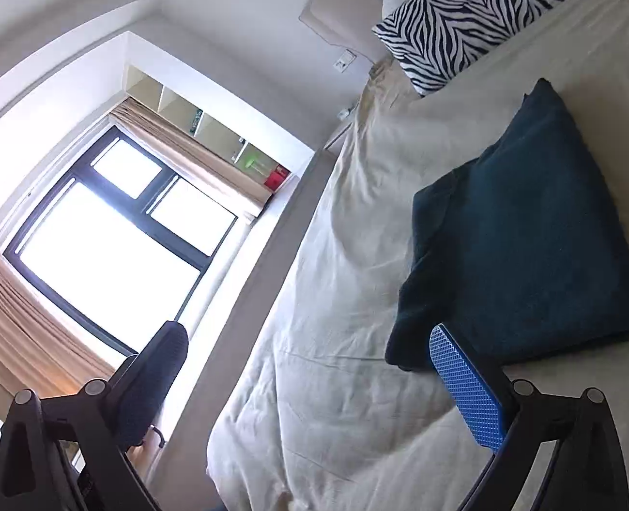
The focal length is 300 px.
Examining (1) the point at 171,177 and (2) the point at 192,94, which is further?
(1) the point at 171,177

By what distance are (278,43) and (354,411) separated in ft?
7.36

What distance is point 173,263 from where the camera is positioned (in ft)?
7.52

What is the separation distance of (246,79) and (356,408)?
2.19m

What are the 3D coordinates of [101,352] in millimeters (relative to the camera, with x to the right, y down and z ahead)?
(-1593, 760, 1761)

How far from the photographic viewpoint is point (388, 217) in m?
0.52

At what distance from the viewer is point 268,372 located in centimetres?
54.6

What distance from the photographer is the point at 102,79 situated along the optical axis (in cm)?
162.3

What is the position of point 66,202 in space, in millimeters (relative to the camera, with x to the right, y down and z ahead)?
(-2115, -411, 1877)

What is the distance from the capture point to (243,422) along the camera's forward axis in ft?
1.62

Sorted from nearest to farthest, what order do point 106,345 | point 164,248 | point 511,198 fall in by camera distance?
1. point 511,198
2. point 106,345
3. point 164,248

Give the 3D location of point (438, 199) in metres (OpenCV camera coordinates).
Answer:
(0.158, -0.069, 0.353)

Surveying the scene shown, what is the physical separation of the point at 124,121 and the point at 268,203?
1.51m

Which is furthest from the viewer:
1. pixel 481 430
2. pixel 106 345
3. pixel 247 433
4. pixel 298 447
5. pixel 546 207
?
pixel 106 345

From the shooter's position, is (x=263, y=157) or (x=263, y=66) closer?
(x=263, y=66)

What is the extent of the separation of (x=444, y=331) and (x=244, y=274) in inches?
61.43

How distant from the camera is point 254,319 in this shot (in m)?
1.43

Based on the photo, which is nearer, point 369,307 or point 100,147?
point 369,307

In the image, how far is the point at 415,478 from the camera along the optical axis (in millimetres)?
194

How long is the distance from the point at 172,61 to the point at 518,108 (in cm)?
223.5

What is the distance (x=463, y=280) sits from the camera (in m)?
0.27

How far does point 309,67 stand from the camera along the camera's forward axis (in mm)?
1868

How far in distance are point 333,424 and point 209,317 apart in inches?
65.68
